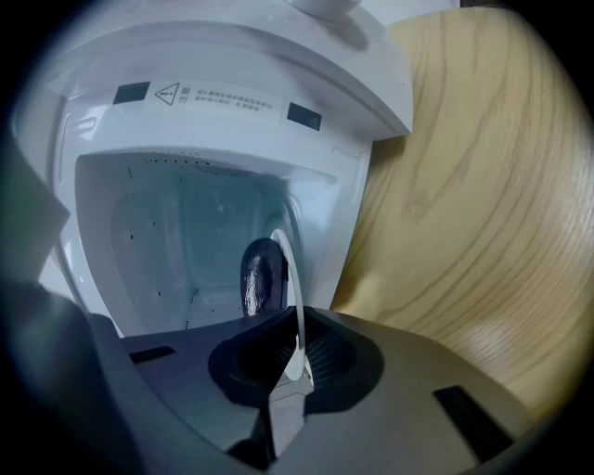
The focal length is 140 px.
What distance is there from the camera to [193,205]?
243 mm

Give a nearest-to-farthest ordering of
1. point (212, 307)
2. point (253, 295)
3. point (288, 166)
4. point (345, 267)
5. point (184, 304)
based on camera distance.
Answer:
point (288, 166), point (253, 295), point (345, 267), point (184, 304), point (212, 307)

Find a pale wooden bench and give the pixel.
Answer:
(464, 185)

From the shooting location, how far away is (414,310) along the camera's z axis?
0.287ft

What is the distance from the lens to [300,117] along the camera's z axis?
0.230 feet

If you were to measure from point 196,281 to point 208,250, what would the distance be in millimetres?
90

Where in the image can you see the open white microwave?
[214,101]

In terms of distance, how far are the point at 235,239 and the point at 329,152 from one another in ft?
0.968

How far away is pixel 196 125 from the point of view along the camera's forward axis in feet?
0.167

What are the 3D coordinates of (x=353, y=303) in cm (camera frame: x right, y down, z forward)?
(6.3, 7.7, 14.6)

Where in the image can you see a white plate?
(293,274)

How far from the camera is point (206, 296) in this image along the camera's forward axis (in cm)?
29.5

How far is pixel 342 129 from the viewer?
0.274 feet

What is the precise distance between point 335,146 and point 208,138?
0.080 m

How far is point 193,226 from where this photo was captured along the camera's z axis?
10.16 inches

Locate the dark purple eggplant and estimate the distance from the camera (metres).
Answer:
(260, 274), 0.125 metres

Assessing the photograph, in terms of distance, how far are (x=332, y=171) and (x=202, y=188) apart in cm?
26.2

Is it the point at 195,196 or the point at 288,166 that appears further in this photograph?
the point at 195,196

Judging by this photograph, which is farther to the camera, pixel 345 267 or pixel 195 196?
pixel 195 196

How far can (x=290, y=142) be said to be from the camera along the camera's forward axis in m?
0.074

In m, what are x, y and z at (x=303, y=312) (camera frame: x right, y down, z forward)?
(0.004, 0.058, 0.100)
